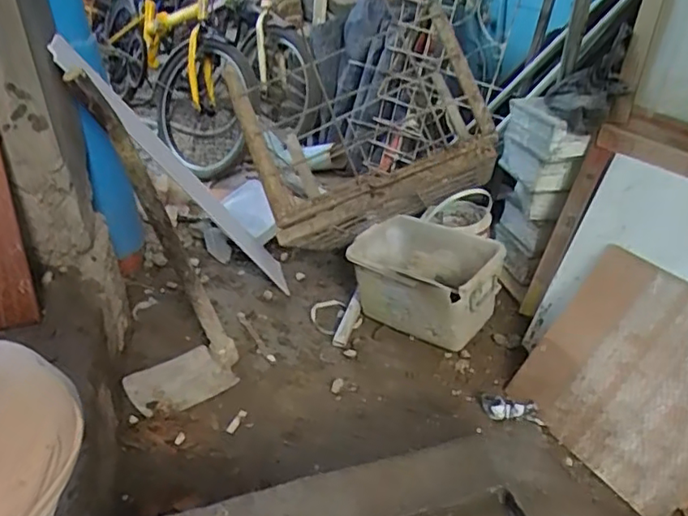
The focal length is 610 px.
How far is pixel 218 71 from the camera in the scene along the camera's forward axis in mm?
2753

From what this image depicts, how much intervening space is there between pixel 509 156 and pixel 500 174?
0.179 m

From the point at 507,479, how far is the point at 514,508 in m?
0.045

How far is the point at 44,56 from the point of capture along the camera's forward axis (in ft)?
4.442

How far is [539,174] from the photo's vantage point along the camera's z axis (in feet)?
5.241

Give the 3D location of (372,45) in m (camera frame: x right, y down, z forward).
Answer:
(0.116, -0.854, 2.444)

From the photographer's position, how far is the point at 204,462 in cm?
126.4

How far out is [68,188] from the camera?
1.370 meters

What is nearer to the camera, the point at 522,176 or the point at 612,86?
the point at 612,86

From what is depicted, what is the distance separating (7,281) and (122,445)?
42.1cm

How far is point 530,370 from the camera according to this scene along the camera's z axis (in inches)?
55.92

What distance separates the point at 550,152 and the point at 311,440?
907 millimetres

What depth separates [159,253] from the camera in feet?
6.715

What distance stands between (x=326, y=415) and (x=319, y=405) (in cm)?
3.7

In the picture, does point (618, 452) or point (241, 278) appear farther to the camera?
point (241, 278)

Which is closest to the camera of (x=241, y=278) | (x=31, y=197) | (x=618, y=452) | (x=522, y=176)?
(x=618, y=452)

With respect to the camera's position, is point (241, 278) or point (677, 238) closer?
point (677, 238)

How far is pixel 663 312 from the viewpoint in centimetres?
123.0

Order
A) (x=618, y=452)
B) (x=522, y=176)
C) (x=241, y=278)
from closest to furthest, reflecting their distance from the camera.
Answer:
(x=618, y=452), (x=522, y=176), (x=241, y=278)

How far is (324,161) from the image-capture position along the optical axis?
96.45 inches

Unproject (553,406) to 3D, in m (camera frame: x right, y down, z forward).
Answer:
(0.456, 0.323, 1.318)

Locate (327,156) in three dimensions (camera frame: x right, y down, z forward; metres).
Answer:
(-0.066, -0.403, 2.423)

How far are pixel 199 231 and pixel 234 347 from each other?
0.680m
